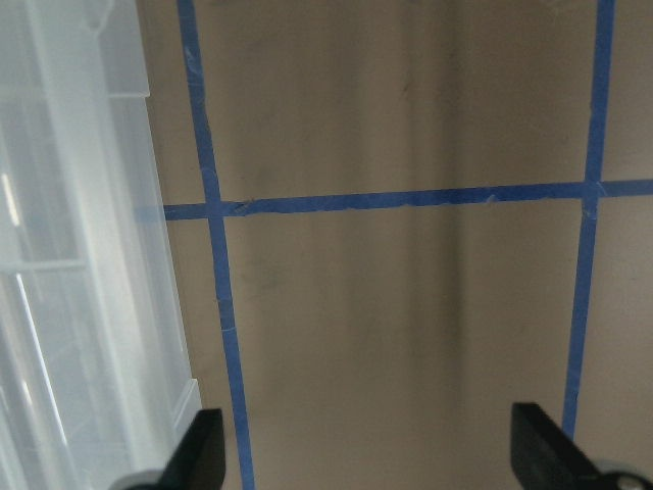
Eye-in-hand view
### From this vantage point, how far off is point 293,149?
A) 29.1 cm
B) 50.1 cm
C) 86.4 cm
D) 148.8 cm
A)

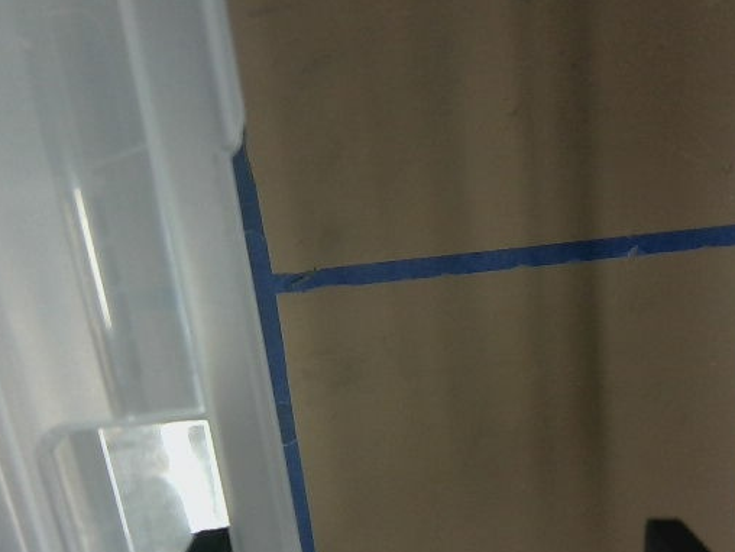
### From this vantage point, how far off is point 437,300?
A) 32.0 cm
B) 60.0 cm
A)

